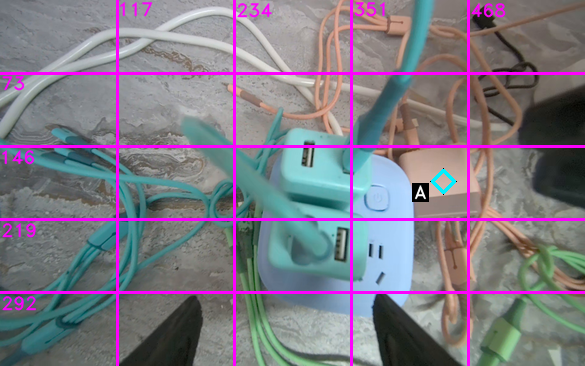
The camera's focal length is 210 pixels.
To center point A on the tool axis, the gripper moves 4.2 in right and 1.2 in up.
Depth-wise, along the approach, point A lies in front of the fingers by 2.4 in.
